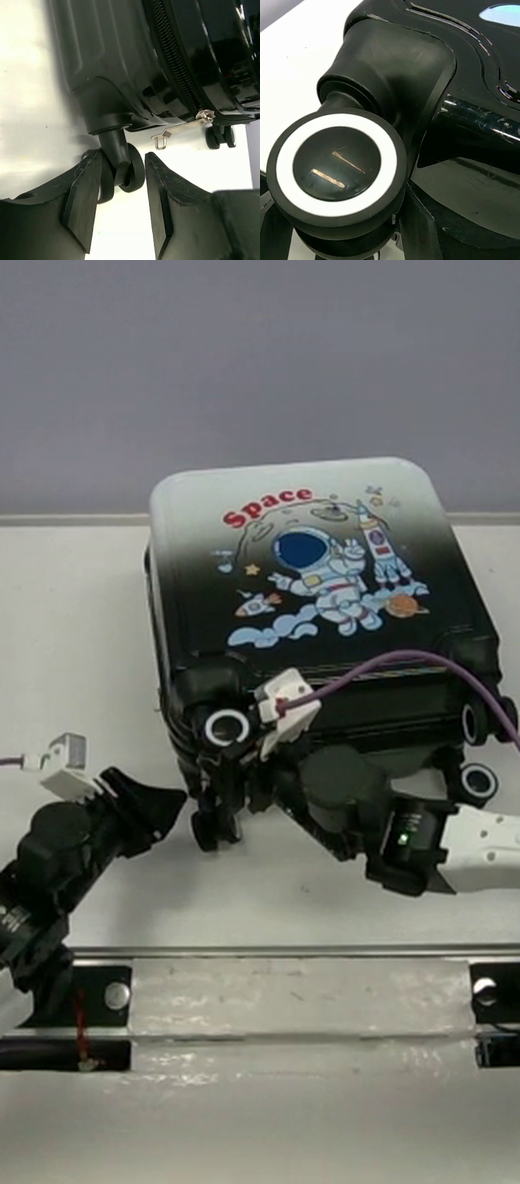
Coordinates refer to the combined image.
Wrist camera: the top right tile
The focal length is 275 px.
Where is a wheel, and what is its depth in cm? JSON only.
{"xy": [335, 163], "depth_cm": 10.5}
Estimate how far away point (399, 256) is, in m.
0.310
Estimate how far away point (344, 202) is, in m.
0.096
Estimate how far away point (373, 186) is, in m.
0.099
